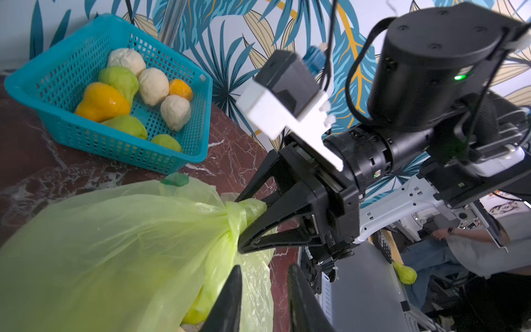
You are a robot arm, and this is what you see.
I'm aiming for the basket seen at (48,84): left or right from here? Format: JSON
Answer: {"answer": "left"}
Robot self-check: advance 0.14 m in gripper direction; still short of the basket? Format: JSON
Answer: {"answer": true}
